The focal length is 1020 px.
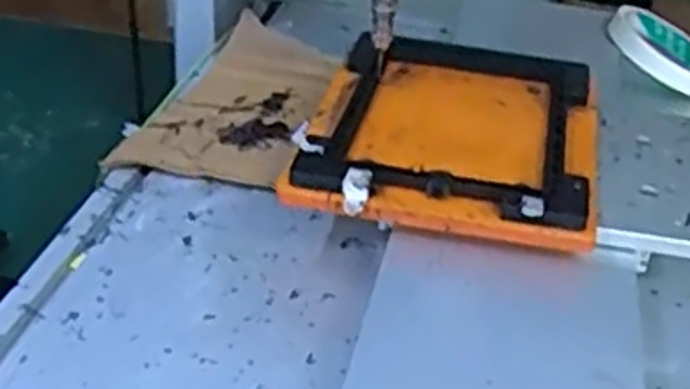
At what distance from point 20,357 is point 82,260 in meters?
0.079

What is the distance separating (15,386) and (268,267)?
138 millimetres

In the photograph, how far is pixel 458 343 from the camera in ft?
1.391

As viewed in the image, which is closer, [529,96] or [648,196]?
[648,196]

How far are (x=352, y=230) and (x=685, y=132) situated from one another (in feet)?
0.680

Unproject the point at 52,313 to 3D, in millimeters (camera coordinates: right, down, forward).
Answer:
(-134, 55, 481)

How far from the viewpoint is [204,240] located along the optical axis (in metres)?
0.537

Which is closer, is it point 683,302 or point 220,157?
point 683,302

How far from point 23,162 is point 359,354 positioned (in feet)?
1.738

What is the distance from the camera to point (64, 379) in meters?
0.441

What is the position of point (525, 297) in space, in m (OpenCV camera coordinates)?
(0.082, 0.046, 0.453)

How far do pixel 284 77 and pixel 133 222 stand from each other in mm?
184

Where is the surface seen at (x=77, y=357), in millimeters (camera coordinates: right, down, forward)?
(-116, 71, 453)

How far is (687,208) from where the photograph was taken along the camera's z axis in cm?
51.5

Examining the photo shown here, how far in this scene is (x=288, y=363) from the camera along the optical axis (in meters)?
0.455

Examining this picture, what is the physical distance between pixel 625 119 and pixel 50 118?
521mm

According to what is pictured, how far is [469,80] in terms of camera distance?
60.5 cm

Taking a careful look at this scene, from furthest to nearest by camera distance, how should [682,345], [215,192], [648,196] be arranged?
[215,192] > [648,196] > [682,345]

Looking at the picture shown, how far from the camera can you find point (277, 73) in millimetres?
691

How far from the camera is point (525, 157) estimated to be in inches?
20.80

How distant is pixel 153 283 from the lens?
50.2 centimetres

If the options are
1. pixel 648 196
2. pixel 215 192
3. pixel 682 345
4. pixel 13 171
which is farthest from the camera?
pixel 13 171

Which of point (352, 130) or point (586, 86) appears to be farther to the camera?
point (586, 86)
